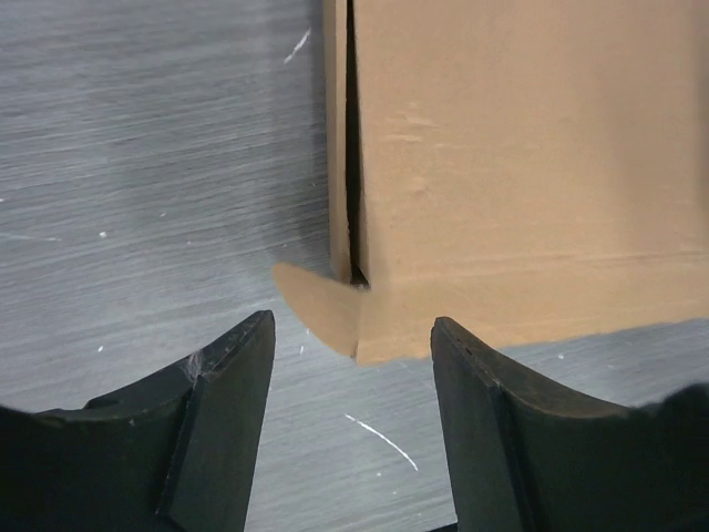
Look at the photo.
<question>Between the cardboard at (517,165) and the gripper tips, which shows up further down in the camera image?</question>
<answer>the gripper tips</answer>
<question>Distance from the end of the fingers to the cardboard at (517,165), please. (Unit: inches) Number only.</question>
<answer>4.9</answer>
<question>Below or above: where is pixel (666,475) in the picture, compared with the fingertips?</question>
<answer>below</answer>
